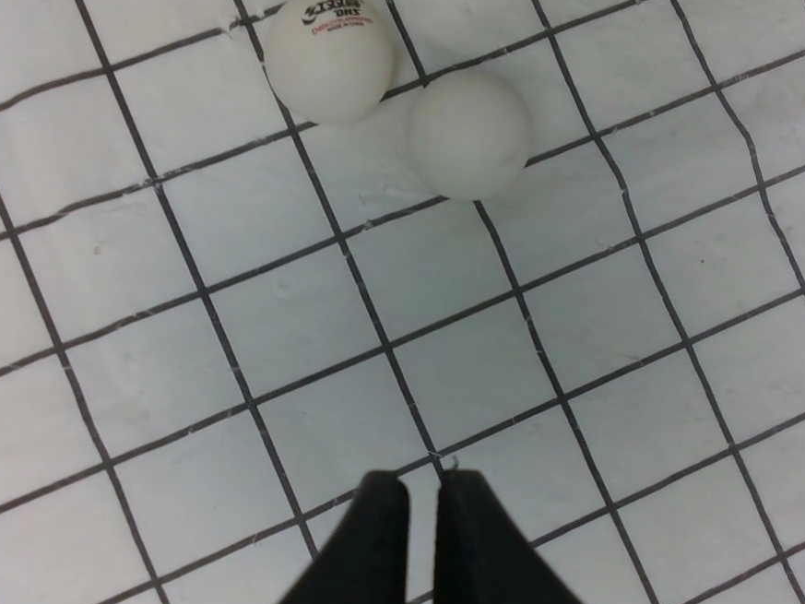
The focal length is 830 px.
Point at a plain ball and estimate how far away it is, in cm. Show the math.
Location: (469, 133)
Edge pixels: (456, 71), (482, 198)
Size in the image = sqrt((482 - 456)^2 + (198 - 71)^2) = 130 px
Physical size ≈ 3.9 cm
Distance = focal length * physical size / size in the image = 830 * 3.9 / 130 = 24.9 cm
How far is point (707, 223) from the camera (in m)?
0.29
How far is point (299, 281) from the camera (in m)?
0.27
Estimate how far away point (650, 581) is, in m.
0.27
